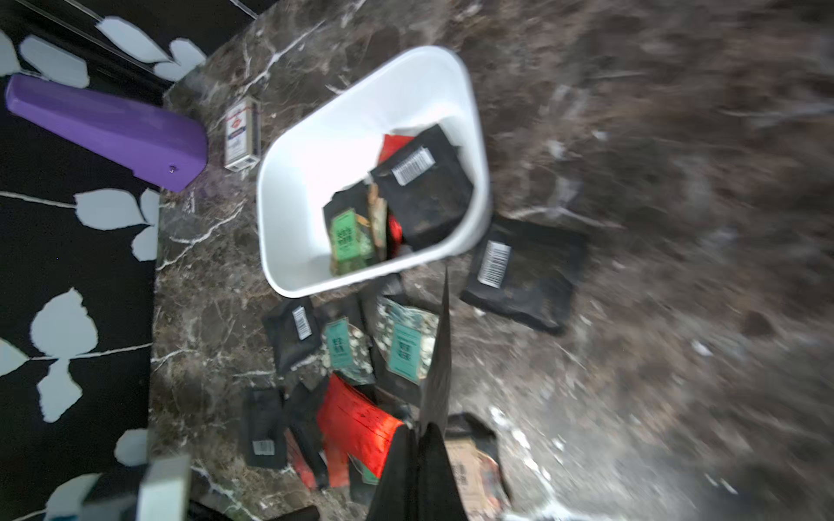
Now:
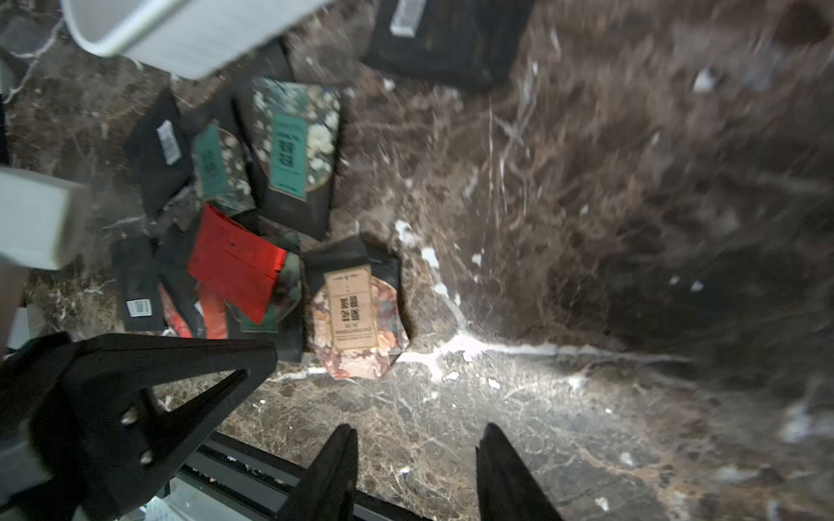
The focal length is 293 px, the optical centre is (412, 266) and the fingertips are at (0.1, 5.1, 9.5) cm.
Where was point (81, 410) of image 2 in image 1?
out of view
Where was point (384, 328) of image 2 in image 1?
[489, 494]
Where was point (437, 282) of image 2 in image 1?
[528, 459]
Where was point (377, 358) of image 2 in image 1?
[484, 518]
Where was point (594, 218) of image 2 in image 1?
[645, 428]
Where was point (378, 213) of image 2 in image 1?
[476, 400]
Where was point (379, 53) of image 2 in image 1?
[471, 292]
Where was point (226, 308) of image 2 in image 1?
[349, 460]
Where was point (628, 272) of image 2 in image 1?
[678, 471]
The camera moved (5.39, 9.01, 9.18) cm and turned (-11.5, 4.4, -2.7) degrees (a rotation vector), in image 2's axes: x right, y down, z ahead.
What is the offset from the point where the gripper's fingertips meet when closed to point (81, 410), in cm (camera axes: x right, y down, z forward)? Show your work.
Match in image 1: out of view, so can't triangulate
Estimated depth: about 11.1 cm
Right of the camera: about -12.6 cm
Down from the camera: about 5.1 cm
Offset = (right, down, depth) - fingertips = (-12.6, 5.1, 11.1) - (0.1, 5.1, 9.5) = (-12.7, 0.0, 1.6) cm
Between the fingers? no
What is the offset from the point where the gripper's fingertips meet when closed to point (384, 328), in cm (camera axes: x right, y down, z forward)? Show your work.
Match in image 1: (489, 494)
Lens distortion: small, but non-square pixels can throw off triangulation
Estimated depth: about 18.4 cm
Right of the camera: about -1.8 cm
Down from the camera: about 3.6 cm
Offset = (right, down, depth) - fingertips = (-1.8, 3.6, 18.4) - (0.1, 5.1, 9.5) = (-1.9, -1.5, 8.9) cm
Between the fingers? no
